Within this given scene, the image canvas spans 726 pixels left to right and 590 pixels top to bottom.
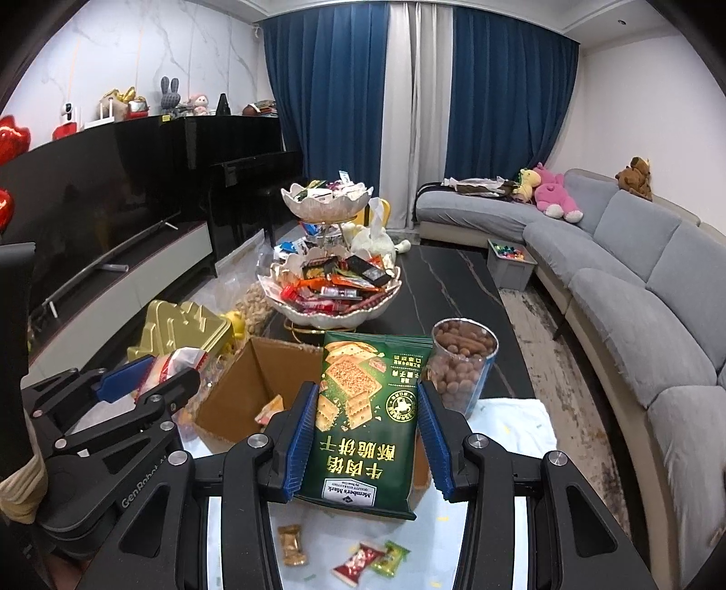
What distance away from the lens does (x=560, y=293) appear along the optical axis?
1144 millimetres

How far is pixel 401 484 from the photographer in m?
0.094

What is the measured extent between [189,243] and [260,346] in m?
1.412

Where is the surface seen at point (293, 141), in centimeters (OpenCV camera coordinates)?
(-72.0, -166.5, 229.0)

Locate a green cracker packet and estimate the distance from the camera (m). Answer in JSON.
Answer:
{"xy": [370, 409], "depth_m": 0.111}

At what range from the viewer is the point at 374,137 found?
2083mm

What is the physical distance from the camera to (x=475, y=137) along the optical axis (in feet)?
6.670

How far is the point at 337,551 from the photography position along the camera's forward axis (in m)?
0.241

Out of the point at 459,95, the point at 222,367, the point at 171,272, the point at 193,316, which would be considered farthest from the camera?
the point at 459,95

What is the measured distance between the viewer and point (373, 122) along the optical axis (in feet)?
6.604

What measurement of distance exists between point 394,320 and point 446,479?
1.868 ft

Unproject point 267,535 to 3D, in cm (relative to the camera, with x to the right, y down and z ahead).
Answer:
(-2.2, 5.0, 4.5)

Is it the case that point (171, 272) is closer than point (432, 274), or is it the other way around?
point (432, 274)

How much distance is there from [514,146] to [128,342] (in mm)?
3176

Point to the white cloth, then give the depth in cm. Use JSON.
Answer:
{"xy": [513, 427], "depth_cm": 38.2}

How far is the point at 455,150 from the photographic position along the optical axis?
2.123 m

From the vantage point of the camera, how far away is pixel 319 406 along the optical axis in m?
0.111

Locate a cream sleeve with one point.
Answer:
(18, 490)

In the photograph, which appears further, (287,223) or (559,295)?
(287,223)

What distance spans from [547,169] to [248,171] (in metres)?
2.597
